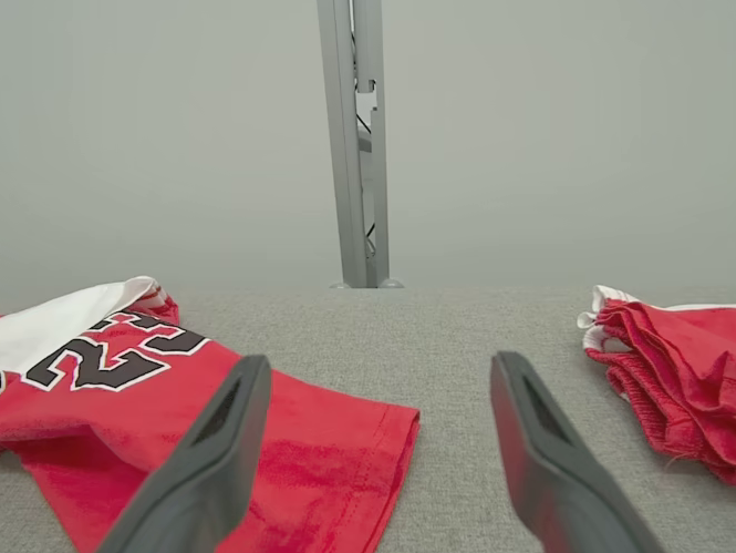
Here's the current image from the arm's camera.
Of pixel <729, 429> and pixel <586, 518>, pixel <729, 429> is lower.
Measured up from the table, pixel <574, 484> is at 14 cm.
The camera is 19 cm above the table.
